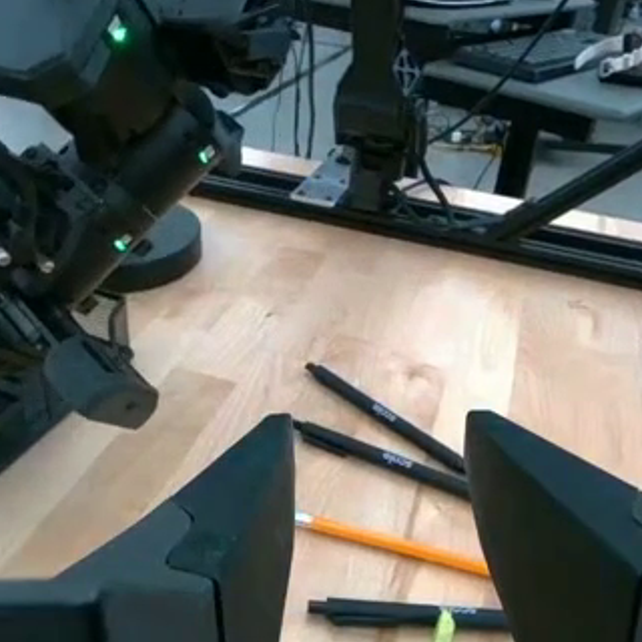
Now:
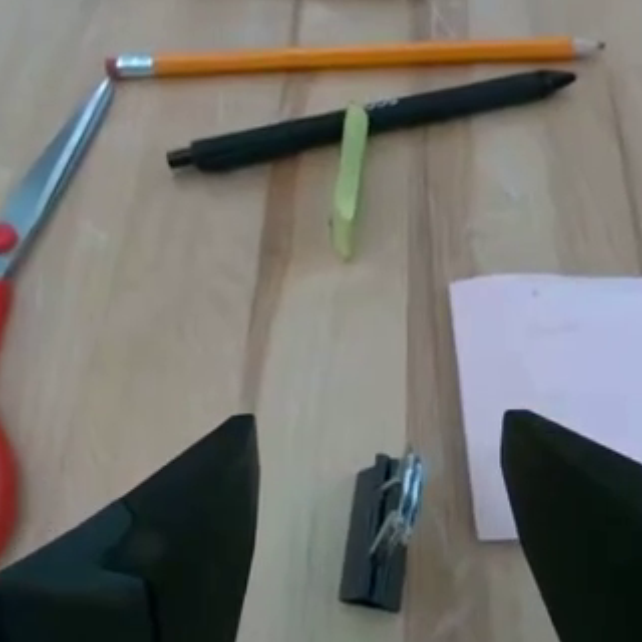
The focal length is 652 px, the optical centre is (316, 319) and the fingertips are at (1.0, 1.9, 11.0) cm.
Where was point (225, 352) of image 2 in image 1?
out of view
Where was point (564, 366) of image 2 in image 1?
out of view
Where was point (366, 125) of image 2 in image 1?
[452, 632]
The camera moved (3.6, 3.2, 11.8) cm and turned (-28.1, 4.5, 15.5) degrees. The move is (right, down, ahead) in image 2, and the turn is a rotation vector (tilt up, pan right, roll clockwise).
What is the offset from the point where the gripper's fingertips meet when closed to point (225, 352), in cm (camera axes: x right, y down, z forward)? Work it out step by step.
In image 1: out of view, so can't triangulate
Estimated depth ≈ 19.4 cm
Right of the camera = (x - centre x) · depth / focal length = (225 - 316) · 19.4 / 652 = -2.7 cm
Down from the camera = (y - centre y) · depth / focal length = (352 - 319) · 19.4 / 652 = 1.0 cm
From the fingertips = (right, down, depth) - fingertips = (-2.7, 1.0, 19.4) - (1.0, 1.9, 11.0) = (-3.7, -0.9, 8.4) cm
Between the fingers? no
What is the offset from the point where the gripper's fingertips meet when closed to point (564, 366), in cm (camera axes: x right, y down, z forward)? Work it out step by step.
In image 1: out of view, so can't triangulate
Estimated depth ≈ 17.7 cm
Right of the camera = (x - centre x) · depth / focal length = (564 - 316) · 17.7 / 652 = 6.7 cm
Down from the camera = (y - centre y) · depth / focal length = (366 - 319) · 17.7 / 652 = 1.3 cm
From the fingertips = (right, down, depth) - fingertips = (6.7, 1.3, 17.7) - (1.0, 1.9, 11.0) = (5.7, -0.6, 6.7) cm
Between the fingers? no
